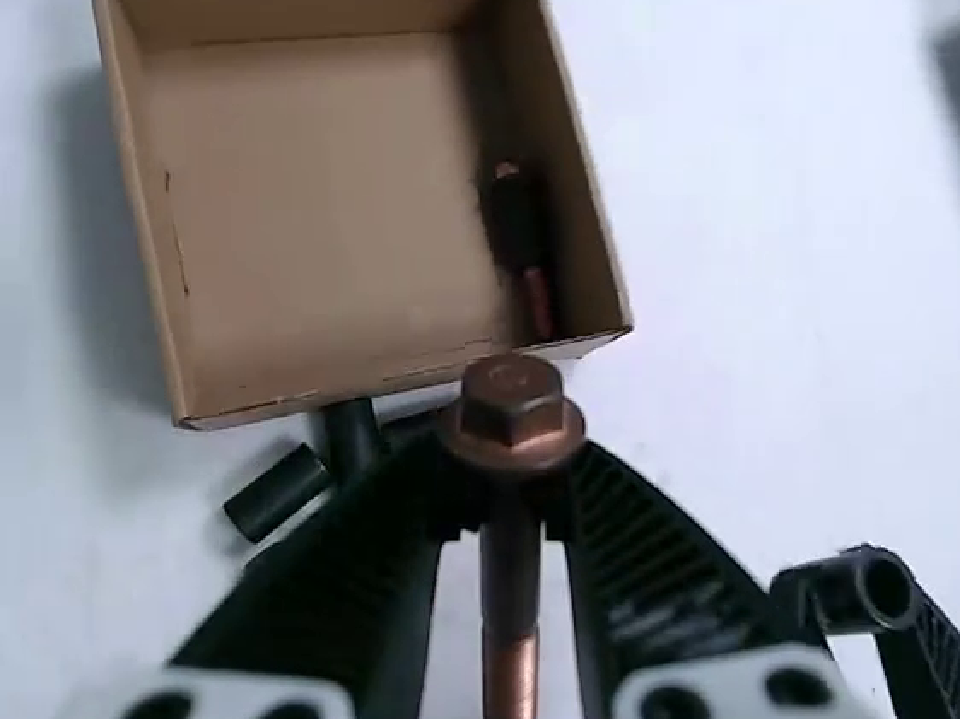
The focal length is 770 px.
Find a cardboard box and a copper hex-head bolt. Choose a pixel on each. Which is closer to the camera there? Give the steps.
Cardboard box: at (316, 103), depth ≈ 30.3 cm
Copper hex-head bolt: at (515, 427), depth ≈ 11.3 cm
Comparison: 11.3 < 30.3
Closer: copper hex-head bolt
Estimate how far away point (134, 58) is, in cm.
26.9
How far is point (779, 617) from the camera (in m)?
0.09
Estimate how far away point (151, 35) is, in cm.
28.3
